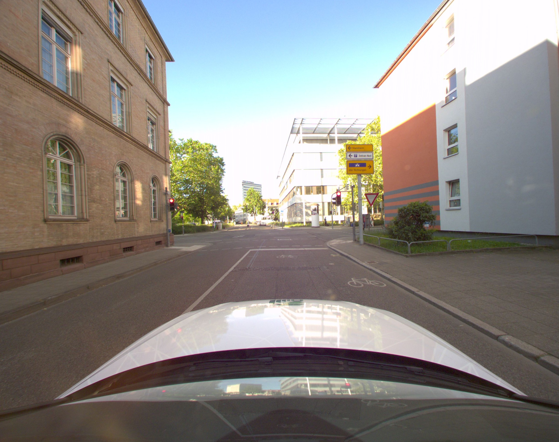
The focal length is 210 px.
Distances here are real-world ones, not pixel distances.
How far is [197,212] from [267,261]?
39325 mm

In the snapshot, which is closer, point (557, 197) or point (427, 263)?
point (427, 263)

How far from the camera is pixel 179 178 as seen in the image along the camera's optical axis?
1152 inches

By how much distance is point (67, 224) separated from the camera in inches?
278

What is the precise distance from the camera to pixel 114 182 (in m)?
9.43

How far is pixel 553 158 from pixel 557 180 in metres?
0.78

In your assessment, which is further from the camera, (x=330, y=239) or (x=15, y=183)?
(x=330, y=239)

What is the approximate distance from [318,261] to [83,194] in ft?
29.9

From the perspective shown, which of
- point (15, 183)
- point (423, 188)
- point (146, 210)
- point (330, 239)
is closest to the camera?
point (15, 183)

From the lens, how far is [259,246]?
1279 cm

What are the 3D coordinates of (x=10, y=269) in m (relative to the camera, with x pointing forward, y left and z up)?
(5.37, 7.03, -1.25)

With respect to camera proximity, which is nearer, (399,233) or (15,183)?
(15,183)

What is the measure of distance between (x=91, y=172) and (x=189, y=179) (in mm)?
23562

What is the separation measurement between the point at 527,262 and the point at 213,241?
17.4 metres

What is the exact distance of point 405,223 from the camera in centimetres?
902

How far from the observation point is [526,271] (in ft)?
16.2

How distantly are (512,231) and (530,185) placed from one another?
1808 millimetres

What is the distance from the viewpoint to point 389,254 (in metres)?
8.16

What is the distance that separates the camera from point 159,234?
13309mm

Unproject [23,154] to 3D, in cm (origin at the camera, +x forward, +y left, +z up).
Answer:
(583, 725, 180)

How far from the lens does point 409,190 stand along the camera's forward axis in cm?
1418

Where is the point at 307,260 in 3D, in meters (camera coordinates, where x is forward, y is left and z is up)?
(8.04, -0.92, -1.55)

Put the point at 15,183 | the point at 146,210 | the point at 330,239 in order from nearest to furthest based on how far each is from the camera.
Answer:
the point at 15,183, the point at 146,210, the point at 330,239
